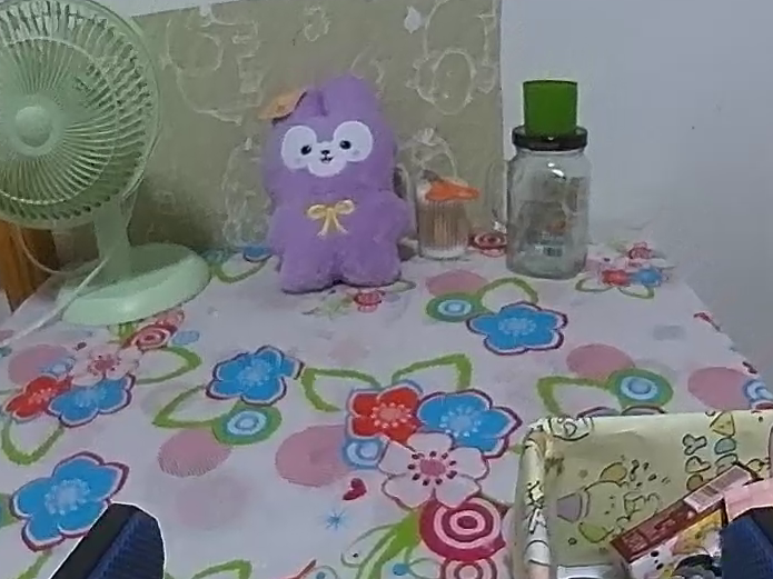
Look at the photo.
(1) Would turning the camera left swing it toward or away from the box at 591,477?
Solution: away from
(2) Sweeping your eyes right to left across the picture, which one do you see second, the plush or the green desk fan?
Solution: the green desk fan
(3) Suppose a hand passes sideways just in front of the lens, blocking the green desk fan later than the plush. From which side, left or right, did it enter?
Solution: right
